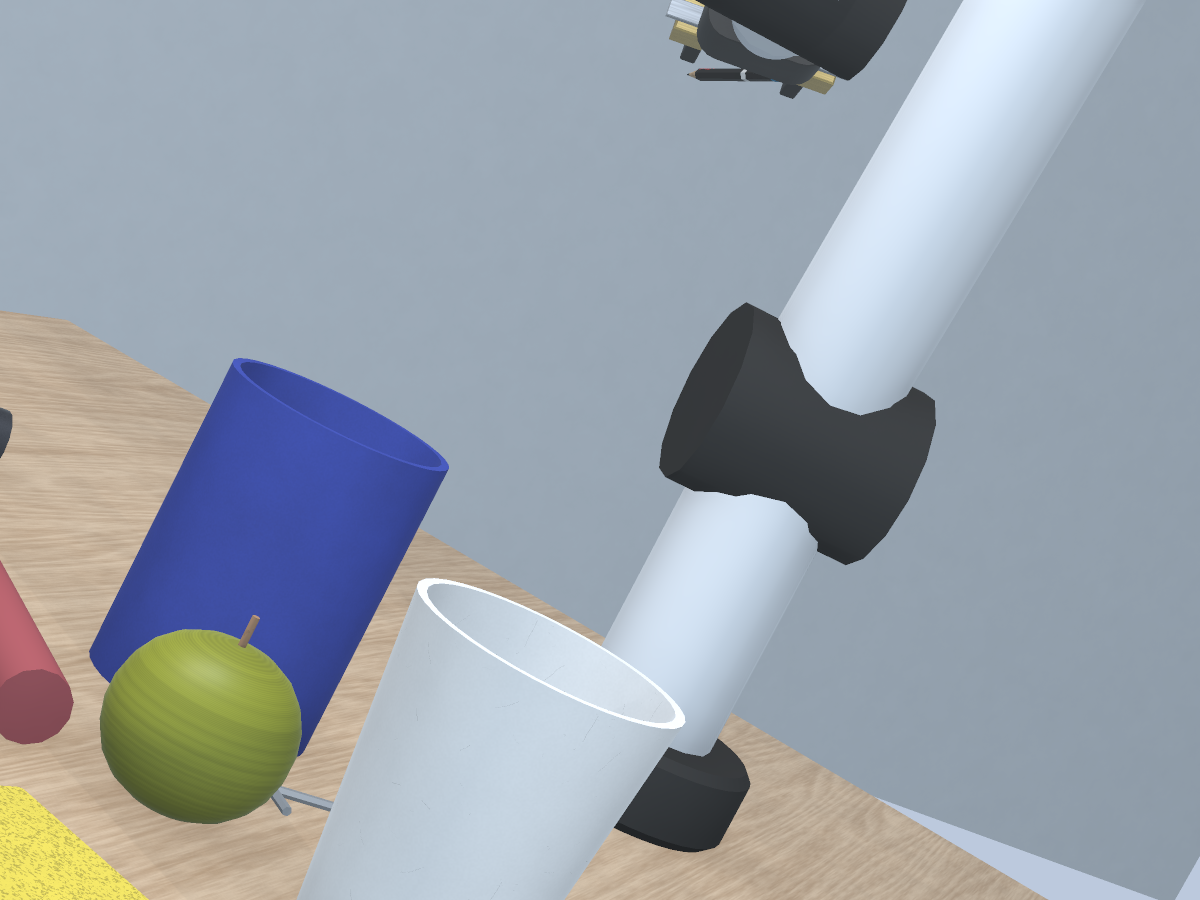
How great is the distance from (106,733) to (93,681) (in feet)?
0.338

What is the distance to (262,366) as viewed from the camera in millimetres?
877

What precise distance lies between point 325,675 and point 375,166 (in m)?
3.808

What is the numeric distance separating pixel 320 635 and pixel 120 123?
12.025 ft

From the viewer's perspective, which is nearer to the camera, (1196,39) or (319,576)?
(319,576)

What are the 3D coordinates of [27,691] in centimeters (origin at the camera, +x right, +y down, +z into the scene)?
(-17.1, 7.2, 73.8)

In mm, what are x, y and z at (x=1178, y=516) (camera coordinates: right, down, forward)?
(1343, 154, 5718)

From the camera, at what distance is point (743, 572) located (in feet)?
3.224

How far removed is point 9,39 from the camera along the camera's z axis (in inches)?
166.83

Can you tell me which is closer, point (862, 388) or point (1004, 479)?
point (862, 388)

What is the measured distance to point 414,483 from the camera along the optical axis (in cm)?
83.7

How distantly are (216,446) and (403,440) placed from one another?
8.3cm

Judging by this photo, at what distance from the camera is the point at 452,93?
461.1 centimetres

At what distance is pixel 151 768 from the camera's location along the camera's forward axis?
72.4 cm

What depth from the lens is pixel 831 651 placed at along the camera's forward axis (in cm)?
542.9

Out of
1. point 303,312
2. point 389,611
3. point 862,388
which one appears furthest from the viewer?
point 303,312

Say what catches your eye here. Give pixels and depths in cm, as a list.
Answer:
- pencil (728, 75): 146.5 cm

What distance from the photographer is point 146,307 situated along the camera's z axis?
4503 millimetres
